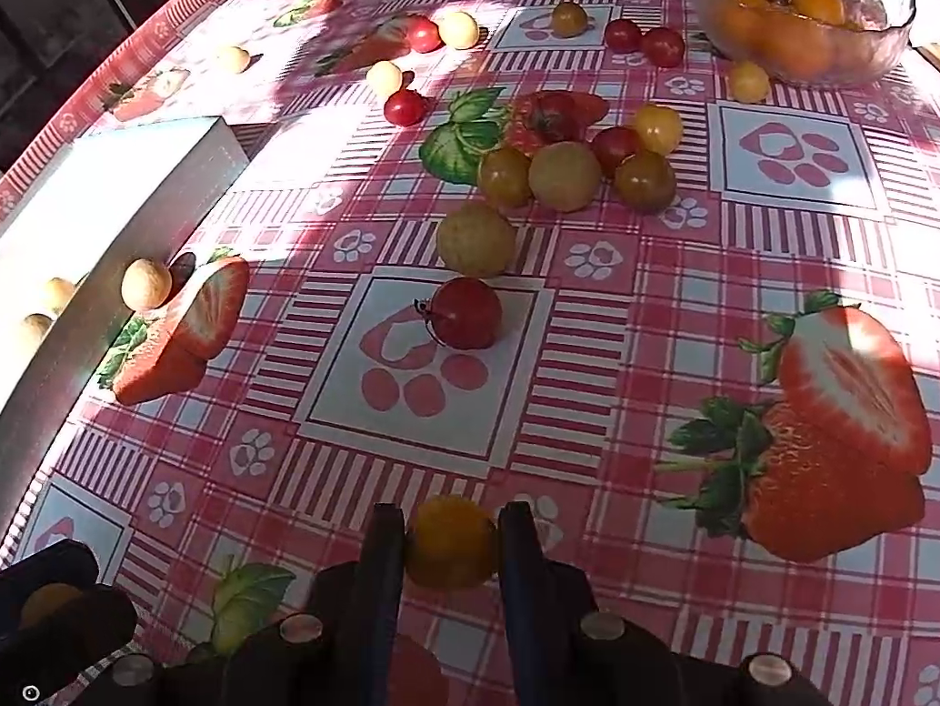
How far back from the lens is the small orange fruit seen at (453, 545)? Round it.
Answer:
about 0.11 metres
Is the width of the single red tomato seen at (464, 313) above 0.01 metres?
Answer:
yep
I want to know how far the small orange fruit seen at (453, 545) is from the single red tomato seen at (464, 313). Round it.
Answer:
about 0.08 metres
At what distance from the camera does the single red tomato seen at (464, 313) appear? Round it.
Answer:
about 0.17 metres
